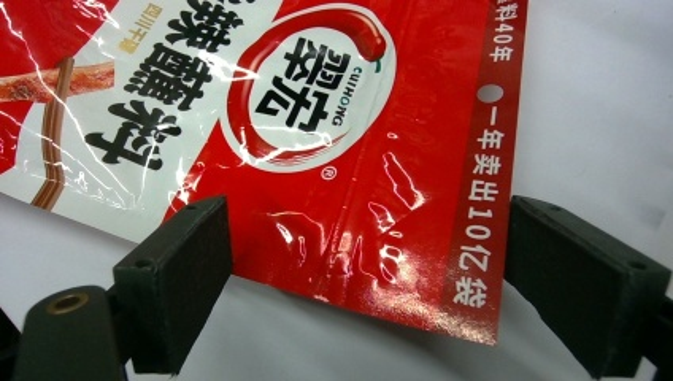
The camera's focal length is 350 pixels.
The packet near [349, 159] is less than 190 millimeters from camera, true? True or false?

true

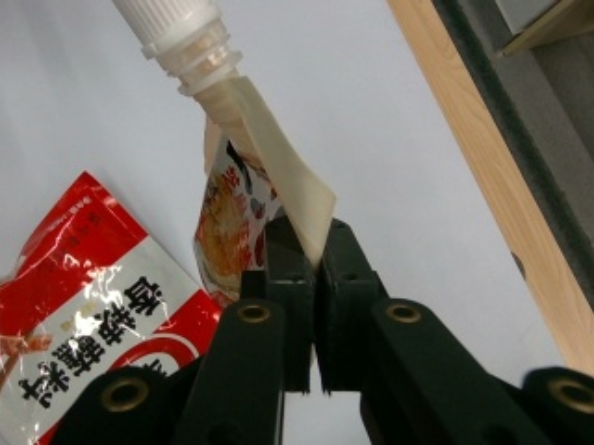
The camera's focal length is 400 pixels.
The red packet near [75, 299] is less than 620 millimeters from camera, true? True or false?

true

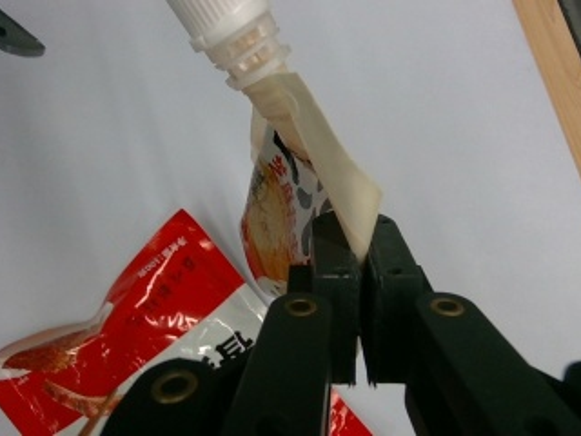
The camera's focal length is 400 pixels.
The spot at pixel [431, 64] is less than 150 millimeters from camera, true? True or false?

false

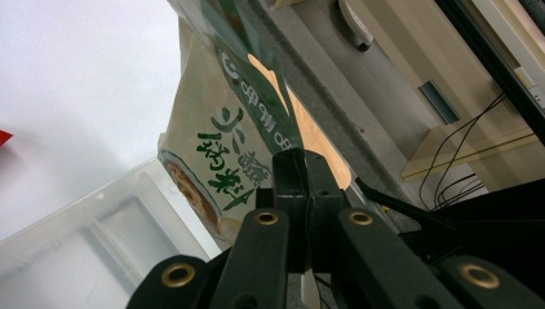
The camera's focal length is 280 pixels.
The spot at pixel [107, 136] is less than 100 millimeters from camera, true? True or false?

false

